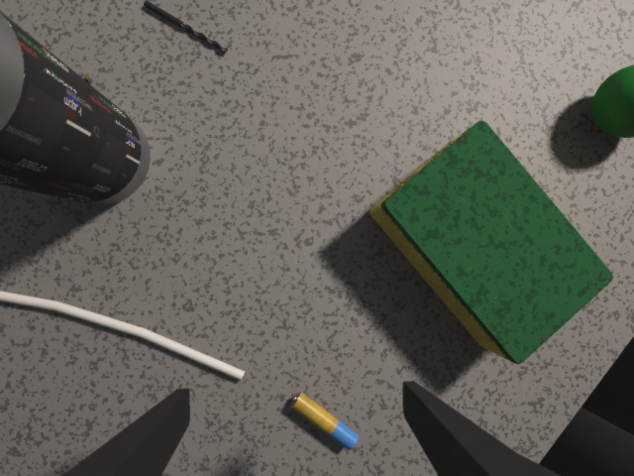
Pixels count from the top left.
[request] I'd like the distance from the camera to the sponge at 492,244.
A. 21.2 centimeters B. 14.3 centimeters C. 9.7 centimeters D. 6.6 centimeters
[reply] A
[request] I'd like the distance from the camera to the battery at 324,420.
A. 38.9 centimeters B. 23.3 centimeters C. 14.0 centimeters D. 8.4 centimeters
[reply] B
[request] I'd like the distance from the camera to the surface at 613,168.
A. 26.0 centimeters B. 53.2 centimeters C. 12.7 centimeters
[reply] A
[request] I'd like the distance from the camera to the surface at 303,173.
A. 47.9 centimeters B. 24.9 centimeters C. 12.9 centimeters
[reply] B
